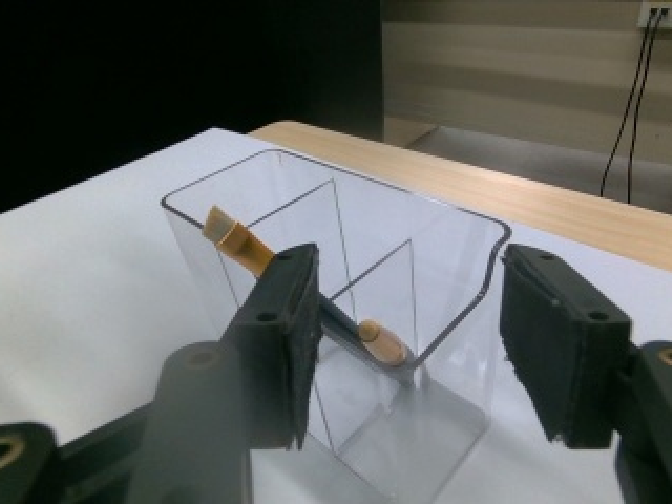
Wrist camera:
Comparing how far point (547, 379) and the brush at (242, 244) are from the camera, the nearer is point (547, 379).
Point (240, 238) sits 10.4 centimetres from the camera.
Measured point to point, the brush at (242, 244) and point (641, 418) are 8.0 centimetres apart.
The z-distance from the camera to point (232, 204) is 21.0 centimetres.
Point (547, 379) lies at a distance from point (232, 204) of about 16.1 centimetres.
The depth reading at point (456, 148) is 160.9 centimetres.
